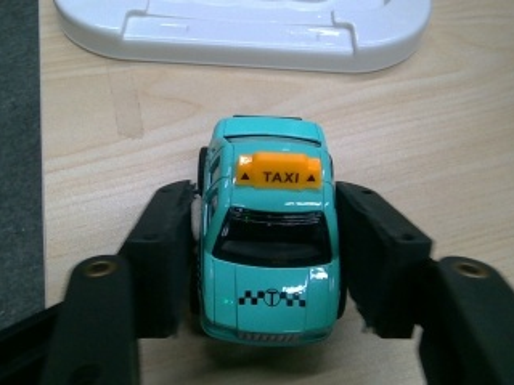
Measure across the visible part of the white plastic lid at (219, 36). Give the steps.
Physical size ≈ 14.9 cm
Edges: (68, 36), (420, 36)
Apparent size = 420 − 68 = 352 px
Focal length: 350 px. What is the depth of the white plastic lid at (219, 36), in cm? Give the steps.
Distance from the camera = focal length × physical size / apparent size = 350 × 14.9 / 352 = 14.8 cm
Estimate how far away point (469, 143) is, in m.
0.132
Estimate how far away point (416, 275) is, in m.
0.068
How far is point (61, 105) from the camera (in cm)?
13.5
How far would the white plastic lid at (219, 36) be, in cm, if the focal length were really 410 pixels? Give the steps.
Distance from the camera = focal length × physical size / apparent size = 410 × 14.9 / 352 = 17.4 cm
